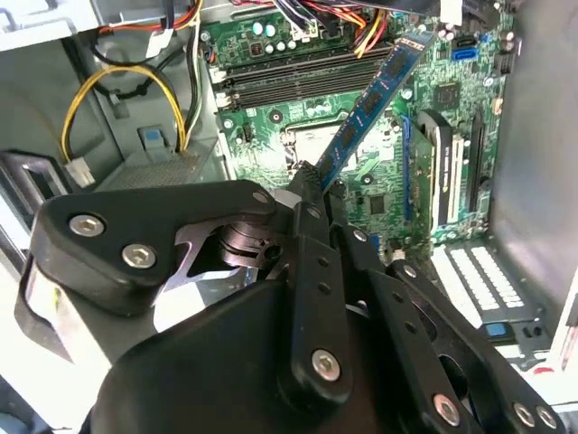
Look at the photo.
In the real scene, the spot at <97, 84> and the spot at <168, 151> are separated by 3.2 in, point to point.
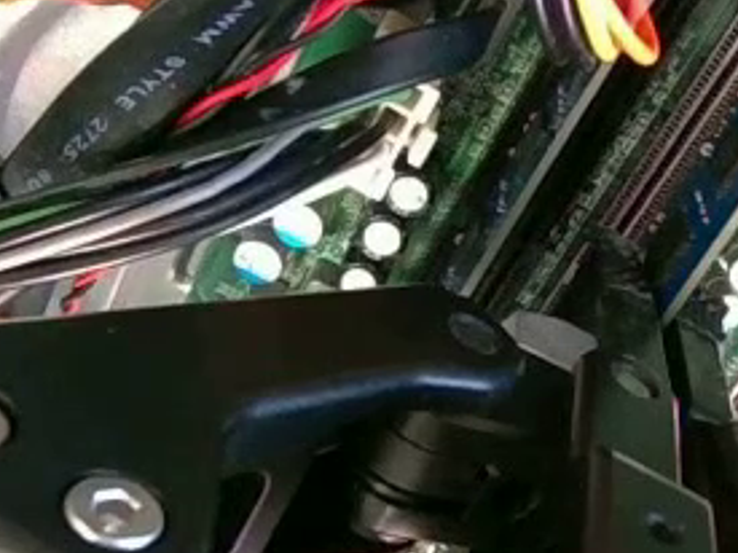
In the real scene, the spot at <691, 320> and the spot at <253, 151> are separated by 2.7 in, point to point.
